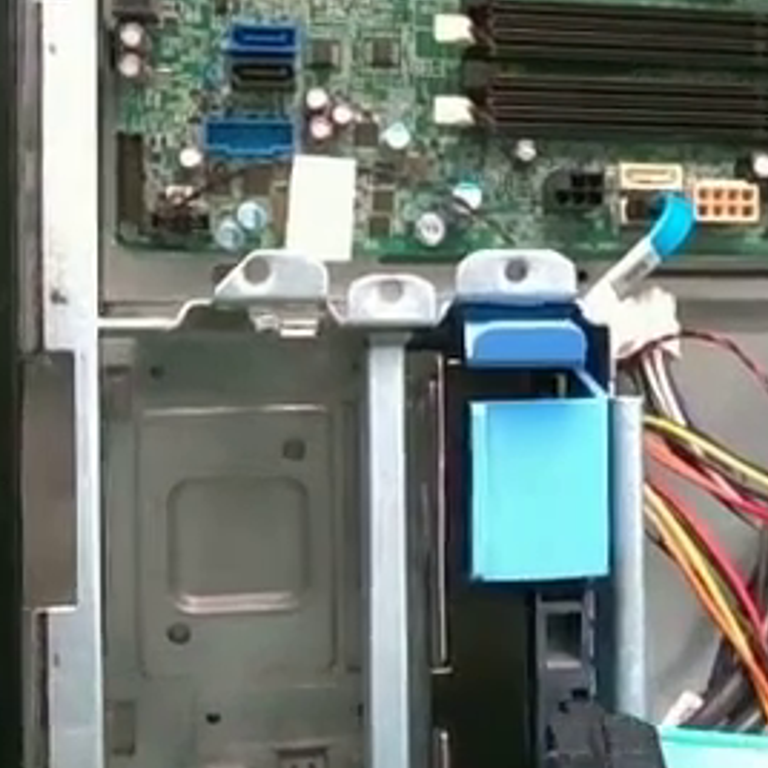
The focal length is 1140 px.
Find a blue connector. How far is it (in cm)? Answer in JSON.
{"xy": [233, 138], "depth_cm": 28.8}
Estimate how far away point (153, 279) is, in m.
0.292
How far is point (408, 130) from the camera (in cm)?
29.6
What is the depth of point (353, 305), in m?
0.156
